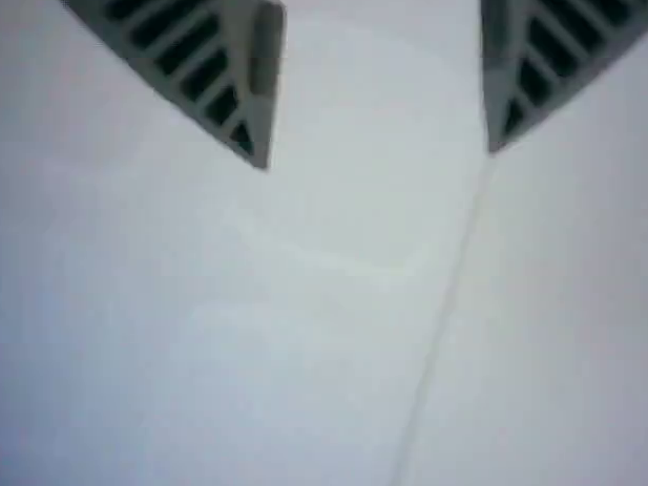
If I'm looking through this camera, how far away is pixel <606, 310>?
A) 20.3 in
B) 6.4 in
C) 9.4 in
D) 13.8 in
C
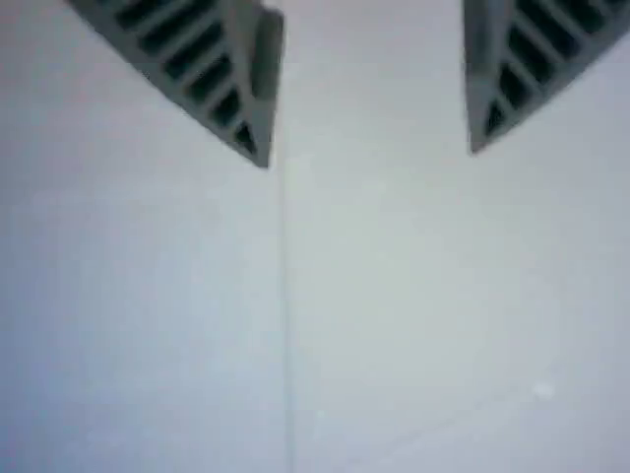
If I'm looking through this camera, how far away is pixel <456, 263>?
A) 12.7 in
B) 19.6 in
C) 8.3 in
C
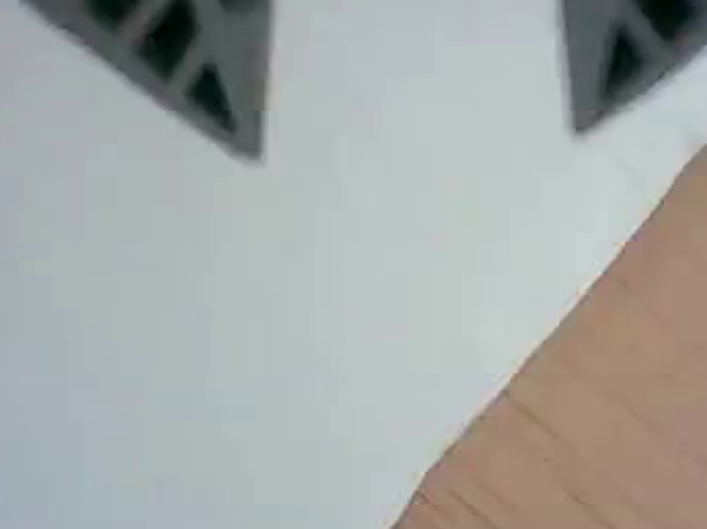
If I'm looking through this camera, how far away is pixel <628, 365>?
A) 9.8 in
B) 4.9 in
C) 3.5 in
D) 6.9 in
A
